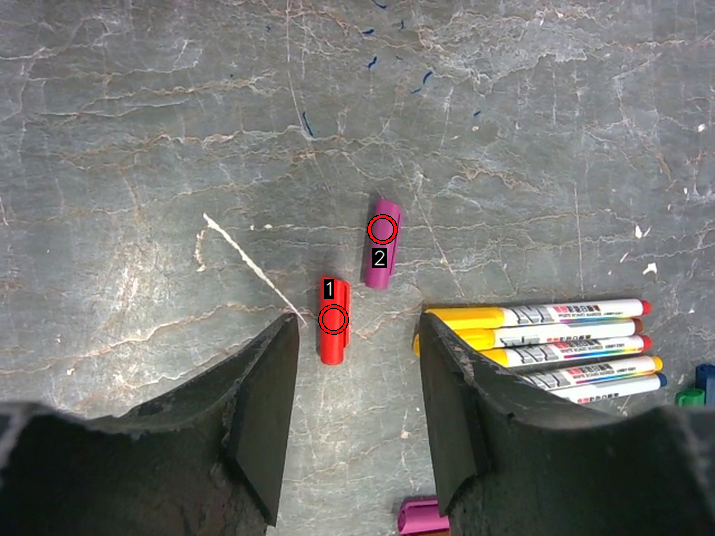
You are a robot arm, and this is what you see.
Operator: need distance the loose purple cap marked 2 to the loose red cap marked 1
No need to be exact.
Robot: Best guess: 5 cm.
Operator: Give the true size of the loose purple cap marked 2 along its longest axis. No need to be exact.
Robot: I'd guess 4 cm.
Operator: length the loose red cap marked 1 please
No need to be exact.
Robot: Looks like 4 cm.
